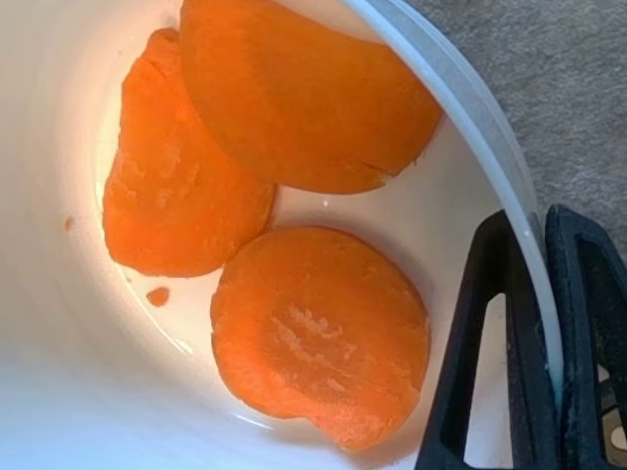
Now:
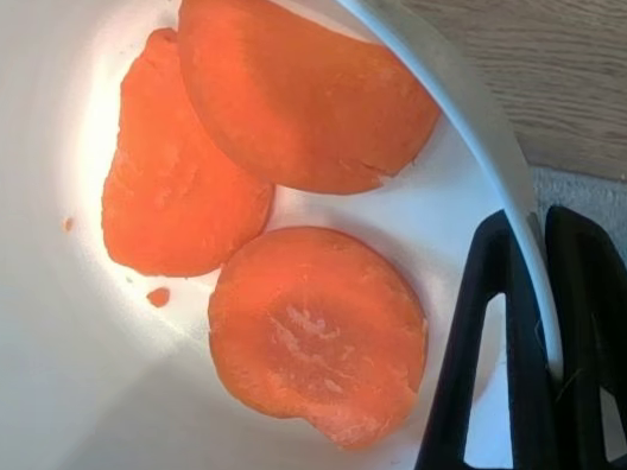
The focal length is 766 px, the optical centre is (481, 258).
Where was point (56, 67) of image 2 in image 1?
moved
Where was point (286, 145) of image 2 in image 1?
moved
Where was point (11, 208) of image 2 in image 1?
moved
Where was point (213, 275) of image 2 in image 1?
moved
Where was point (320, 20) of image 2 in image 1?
moved
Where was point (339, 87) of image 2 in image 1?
moved
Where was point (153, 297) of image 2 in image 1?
moved
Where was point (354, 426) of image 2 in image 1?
moved
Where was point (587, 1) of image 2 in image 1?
out of view
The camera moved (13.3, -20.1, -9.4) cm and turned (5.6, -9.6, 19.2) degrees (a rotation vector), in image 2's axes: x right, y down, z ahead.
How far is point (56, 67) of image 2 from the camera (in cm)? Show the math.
Same point in image 1: it moved, so can't triangulate
Depth: about 13.4 cm
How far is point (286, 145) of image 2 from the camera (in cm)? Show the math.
Same point in image 1: it moved, so can't triangulate
Depth: about 12.5 cm
